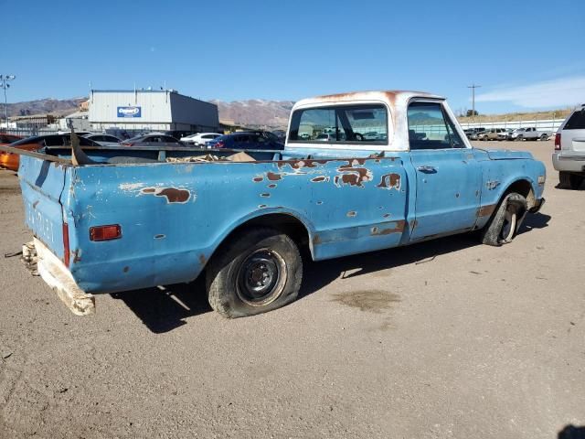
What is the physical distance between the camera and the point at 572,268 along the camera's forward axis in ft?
16.6

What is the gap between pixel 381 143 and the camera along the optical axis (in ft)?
15.4

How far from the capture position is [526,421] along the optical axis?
251 cm

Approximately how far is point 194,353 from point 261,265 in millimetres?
904

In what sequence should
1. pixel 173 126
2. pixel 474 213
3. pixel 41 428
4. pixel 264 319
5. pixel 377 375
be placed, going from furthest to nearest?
pixel 173 126
pixel 474 213
pixel 264 319
pixel 377 375
pixel 41 428

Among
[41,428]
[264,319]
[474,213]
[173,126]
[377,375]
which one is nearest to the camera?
[41,428]

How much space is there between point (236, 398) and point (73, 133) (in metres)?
1.84

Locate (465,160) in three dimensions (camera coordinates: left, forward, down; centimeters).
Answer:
(-187, 498, -64)

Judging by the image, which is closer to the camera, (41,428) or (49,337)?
(41,428)

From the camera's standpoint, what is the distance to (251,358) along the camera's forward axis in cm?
314

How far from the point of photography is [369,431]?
7.95 ft

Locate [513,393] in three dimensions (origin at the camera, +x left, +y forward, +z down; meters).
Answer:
(-1.32, 2.76, 1.04)

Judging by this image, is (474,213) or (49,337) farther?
(474,213)

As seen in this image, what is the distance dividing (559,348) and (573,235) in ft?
13.0

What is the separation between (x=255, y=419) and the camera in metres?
2.51

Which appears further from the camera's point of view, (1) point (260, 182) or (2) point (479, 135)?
(2) point (479, 135)

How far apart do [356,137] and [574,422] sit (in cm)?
339

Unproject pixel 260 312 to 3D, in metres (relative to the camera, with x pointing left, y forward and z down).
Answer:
(0.26, 3.80, 0.77)

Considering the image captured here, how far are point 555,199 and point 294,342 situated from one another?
8.46 meters

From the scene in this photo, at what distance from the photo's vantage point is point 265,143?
2155cm

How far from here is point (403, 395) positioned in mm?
2732

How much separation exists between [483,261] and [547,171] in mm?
12050

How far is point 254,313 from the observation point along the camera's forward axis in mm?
3762
